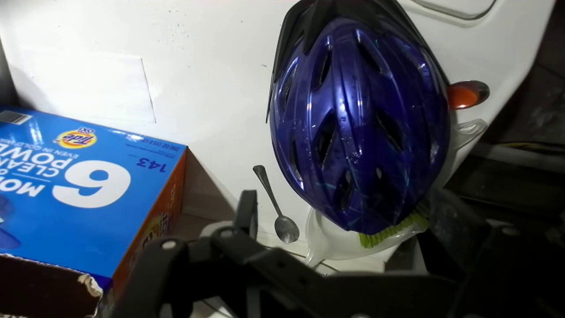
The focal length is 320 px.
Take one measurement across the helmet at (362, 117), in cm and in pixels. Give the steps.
Real span ≈ 19.7 cm
Edges: (267, 117), (448, 117)
Apparent span = 448 - 267 = 181 px
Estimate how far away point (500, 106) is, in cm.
42.9
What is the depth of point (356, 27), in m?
0.328
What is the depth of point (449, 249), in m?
0.142
